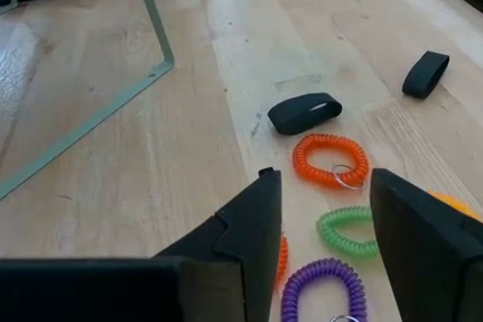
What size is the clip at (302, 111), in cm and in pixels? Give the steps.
True size ≈ 5.3 cm
Edges: (274, 124), (334, 98)
Apparent size = sqrt((334 - 274)^2 + (124 - 98)^2) = 65 px
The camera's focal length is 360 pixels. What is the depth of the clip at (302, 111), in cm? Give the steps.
Distance = focal length * true size / apparent size = 360 * 5.3 / 65 = 29.4 cm
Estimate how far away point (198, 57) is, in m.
0.379
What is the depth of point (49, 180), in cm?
27.3
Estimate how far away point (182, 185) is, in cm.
26.2
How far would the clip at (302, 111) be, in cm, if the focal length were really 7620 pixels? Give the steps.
Distance = focal length * true size / apparent size = 7620 * 5.3 / 65 = 621.3 cm
